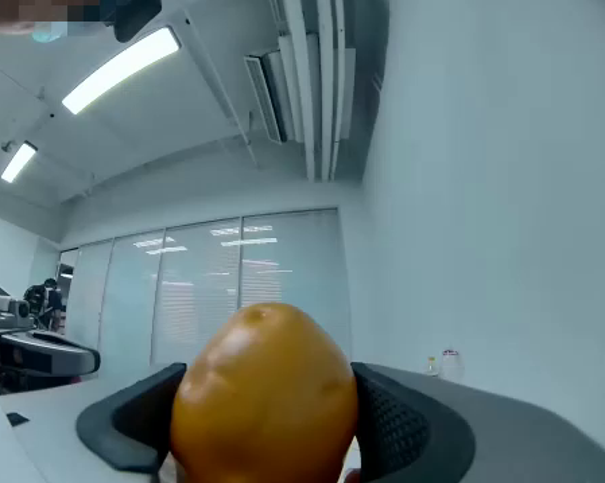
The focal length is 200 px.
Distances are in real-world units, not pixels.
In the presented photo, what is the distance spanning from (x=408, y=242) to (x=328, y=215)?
121.6 cm

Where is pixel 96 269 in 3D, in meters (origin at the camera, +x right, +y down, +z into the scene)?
(-3.333, 0.375, 2.284)

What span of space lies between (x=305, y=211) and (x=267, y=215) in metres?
0.460

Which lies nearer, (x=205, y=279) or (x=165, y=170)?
(x=205, y=279)

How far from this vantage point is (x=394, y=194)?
1510mm

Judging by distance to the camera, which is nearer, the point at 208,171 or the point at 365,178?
the point at 365,178

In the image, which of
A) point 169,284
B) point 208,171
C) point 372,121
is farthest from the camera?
point 208,171

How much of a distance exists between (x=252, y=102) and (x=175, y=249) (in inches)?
83.99

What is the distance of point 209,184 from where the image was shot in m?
2.692

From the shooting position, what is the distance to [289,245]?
7.518 feet

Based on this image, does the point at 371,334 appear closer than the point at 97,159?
Yes

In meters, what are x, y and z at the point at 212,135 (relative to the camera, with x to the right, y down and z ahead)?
(-1.201, -1.519, 2.521)

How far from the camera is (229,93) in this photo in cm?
211.8

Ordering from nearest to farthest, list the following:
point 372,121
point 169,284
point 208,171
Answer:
point 372,121, point 169,284, point 208,171

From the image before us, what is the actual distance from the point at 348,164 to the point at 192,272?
244.1 cm

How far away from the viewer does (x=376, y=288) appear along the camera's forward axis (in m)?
1.988

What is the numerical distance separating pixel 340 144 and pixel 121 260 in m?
3.654

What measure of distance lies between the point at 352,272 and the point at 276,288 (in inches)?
31.89

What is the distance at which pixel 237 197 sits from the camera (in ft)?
8.426

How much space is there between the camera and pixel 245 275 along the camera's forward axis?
7.163ft

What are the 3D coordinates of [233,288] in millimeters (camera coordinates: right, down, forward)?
(-760, 522, 2125)

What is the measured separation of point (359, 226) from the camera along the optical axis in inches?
90.72

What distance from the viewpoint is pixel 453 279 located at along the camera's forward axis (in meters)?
0.826
